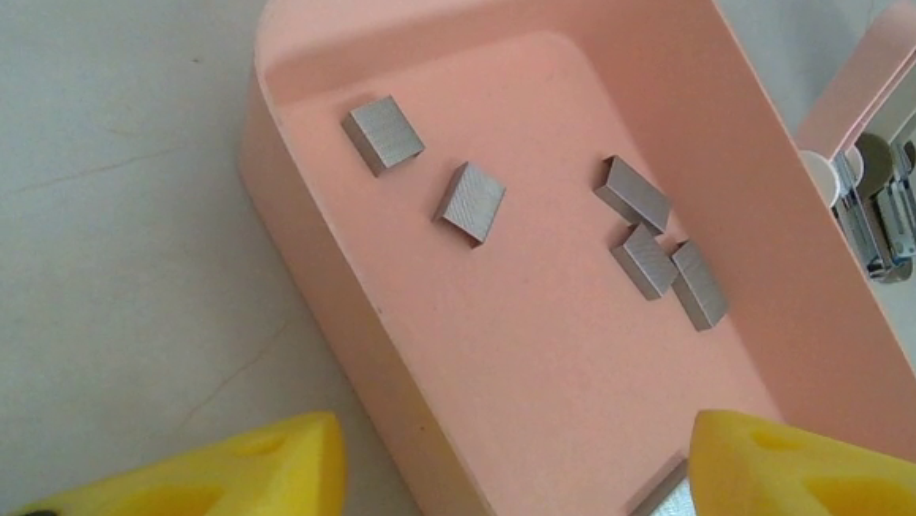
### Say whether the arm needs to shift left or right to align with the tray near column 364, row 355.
For the tray near column 364, row 355, it's left.

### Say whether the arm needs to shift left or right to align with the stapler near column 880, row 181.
For the stapler near column 880, row 181, it's right.

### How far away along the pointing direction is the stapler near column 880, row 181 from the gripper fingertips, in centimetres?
Roughly 16.8 centimetres ahead of the tips.

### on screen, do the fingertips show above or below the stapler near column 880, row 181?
In the image, the fingertips are below the stapler near column 880, row 181.

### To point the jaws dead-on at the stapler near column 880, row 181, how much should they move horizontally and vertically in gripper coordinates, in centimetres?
You'd move 15.2 centimetres to the right and 2.8 centimetres down.

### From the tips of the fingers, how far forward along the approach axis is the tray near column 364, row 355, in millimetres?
16 millimetres or so.

